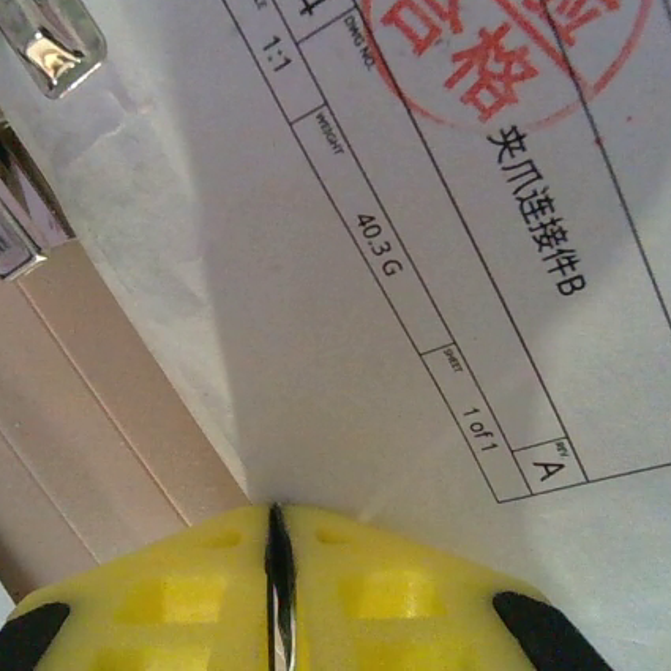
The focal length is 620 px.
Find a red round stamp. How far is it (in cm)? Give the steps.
Position in the image: (483, 43)
Edges: (368, 20), (644, 20)
Apparent size = 644 - 368 = 276 px
True size ~ 2.4 cm
Depth = focal length * true size / apparent size = 620 * 2.4 / 276 = 5.4 cm
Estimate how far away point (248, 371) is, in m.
0.079
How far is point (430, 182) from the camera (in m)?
0.063
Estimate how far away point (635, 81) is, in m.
0.055
